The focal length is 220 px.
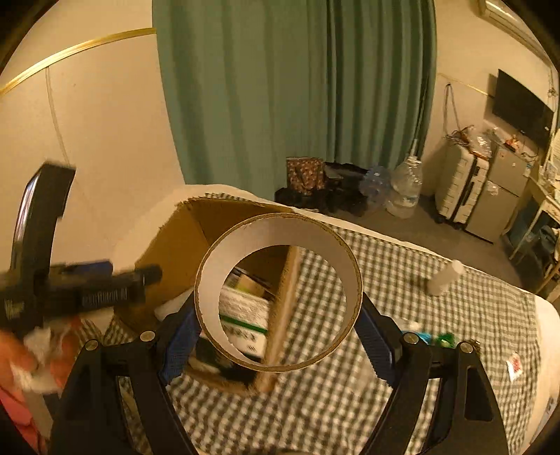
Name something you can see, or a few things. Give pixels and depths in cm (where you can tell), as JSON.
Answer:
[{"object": "checked cloth", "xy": [403, 280], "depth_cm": 39.3}, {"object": "box", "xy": [175, 252], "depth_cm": 37.2}, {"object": "white bottle", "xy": [443, 278], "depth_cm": 32.6}, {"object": "small white sachet", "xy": [515, 364]}, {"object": "wide cardboard ring", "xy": [280, 231]}]

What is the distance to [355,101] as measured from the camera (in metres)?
1.573

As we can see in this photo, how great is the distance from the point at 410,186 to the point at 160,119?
4.777ft

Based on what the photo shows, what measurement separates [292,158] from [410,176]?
2.887ft

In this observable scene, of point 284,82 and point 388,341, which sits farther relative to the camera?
point 284,82

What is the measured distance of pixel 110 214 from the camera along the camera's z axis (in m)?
0.446

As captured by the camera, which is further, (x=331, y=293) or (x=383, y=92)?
(x=383, y=92)

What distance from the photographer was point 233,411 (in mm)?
245

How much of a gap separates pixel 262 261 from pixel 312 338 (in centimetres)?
18.8

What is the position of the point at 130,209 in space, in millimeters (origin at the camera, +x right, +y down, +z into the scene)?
(-425, -71, 504)

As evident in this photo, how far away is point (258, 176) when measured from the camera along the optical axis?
113.0cm

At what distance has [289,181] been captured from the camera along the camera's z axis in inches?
63.68

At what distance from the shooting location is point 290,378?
288 millimetres

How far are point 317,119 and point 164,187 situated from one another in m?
1.527

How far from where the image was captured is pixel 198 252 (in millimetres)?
447

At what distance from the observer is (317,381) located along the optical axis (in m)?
0.281

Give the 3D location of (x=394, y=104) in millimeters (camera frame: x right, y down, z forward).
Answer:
(978, -1103, 1394)

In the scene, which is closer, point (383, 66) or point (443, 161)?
point (383, 66)
